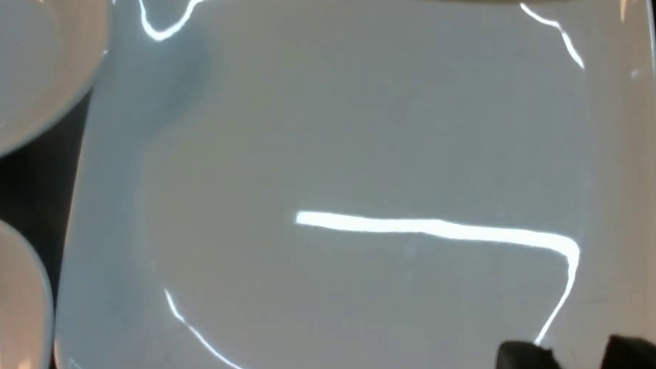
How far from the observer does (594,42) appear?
30.2 cm

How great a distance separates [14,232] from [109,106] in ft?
0.21

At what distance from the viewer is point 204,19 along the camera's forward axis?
1.018 ft

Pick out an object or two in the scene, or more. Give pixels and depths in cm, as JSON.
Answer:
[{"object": "plate", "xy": [363, 162], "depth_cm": 29.2}]

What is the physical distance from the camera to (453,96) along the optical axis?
11.85 inches

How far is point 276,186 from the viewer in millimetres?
289

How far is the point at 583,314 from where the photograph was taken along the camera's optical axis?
271mm

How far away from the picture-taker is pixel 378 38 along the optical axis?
31.0cm

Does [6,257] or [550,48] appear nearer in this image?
[6,257]

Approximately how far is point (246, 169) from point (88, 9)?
3.81 inches

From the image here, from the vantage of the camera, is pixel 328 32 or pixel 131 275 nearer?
pixel 131 275

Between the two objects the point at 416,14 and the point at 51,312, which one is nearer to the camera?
the point at 51,312

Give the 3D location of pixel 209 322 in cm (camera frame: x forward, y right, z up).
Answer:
(27.2, -4.9, -5.8)

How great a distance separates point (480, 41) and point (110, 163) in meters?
0.18

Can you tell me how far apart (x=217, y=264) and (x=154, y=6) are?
12.1cm

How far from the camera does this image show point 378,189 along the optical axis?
11.36 inches

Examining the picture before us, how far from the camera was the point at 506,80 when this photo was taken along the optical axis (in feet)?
0.99

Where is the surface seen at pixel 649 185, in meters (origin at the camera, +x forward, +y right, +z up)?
(0.279, 0.136, -0.001)
